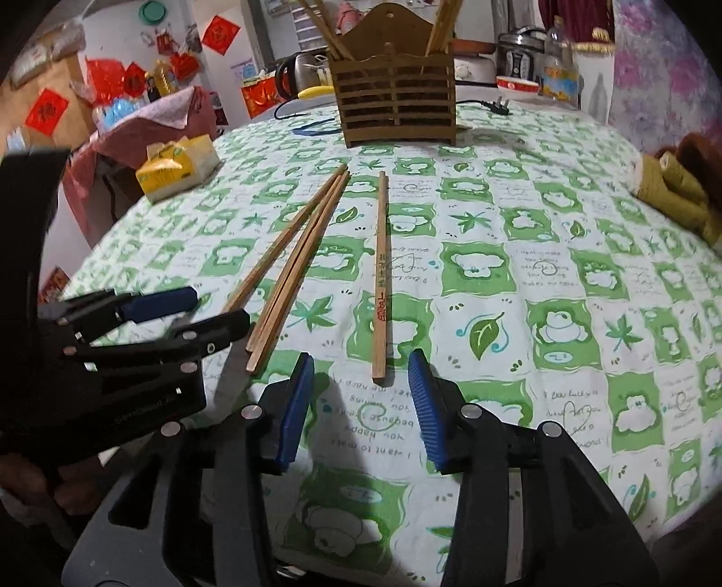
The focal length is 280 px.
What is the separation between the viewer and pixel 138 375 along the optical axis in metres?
0.073

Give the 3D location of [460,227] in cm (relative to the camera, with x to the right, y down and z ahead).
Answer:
(7.0, -4.3, 18.5)

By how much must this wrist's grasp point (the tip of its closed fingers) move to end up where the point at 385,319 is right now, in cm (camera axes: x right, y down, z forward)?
(1.1, -2.1, 1.2)

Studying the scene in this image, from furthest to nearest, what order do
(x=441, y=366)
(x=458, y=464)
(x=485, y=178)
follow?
1. (x=485, y=178)
2. (x=441, y=366)
3. (x=458, y=464)

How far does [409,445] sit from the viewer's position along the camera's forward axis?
3.93 inches

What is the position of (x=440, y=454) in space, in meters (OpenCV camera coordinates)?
(0.022, 0.045, 0.065)

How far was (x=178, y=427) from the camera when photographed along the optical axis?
63mm

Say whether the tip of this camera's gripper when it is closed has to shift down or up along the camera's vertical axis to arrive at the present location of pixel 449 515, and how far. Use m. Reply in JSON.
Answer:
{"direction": "down", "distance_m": 0.050}

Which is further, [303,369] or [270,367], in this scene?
[270,367]

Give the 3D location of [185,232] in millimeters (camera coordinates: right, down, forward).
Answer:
(-191, -61, 253)

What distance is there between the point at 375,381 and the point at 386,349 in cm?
1.6

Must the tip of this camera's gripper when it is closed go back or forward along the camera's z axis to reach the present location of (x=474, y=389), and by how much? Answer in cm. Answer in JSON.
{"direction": "back", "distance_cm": 1.8}

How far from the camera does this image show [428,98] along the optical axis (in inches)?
10.31

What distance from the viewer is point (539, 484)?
49mm

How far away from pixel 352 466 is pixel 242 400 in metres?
0.064

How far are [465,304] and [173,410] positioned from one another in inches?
5.74

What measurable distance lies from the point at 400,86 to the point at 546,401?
0.329m

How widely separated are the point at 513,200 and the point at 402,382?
0.583ft

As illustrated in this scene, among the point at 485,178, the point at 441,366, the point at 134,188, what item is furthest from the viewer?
the point at 134,188

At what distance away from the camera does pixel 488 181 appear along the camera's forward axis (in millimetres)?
223

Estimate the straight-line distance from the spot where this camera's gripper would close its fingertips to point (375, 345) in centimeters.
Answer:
1.1

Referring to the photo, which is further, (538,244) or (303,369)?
(538,244)

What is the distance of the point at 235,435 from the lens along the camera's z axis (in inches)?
2.56

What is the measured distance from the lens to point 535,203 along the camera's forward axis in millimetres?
192

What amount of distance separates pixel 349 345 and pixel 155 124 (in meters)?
1.775

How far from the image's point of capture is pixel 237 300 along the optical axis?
0.169 meters

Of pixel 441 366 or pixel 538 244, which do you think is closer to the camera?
pixel 441 366
